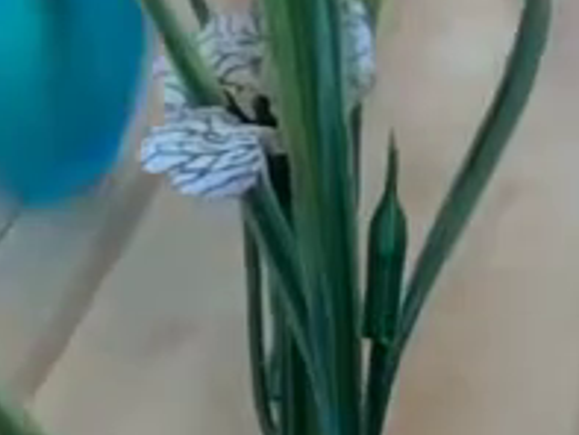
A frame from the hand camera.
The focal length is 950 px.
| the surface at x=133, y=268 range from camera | 0.354 meters |
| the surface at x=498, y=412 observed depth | 0.327 meters |
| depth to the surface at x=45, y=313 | 0.334 meters |
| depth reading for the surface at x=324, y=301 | 0.111 meters |
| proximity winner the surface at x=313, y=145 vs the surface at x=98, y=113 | the surface at x=313, y=145 |
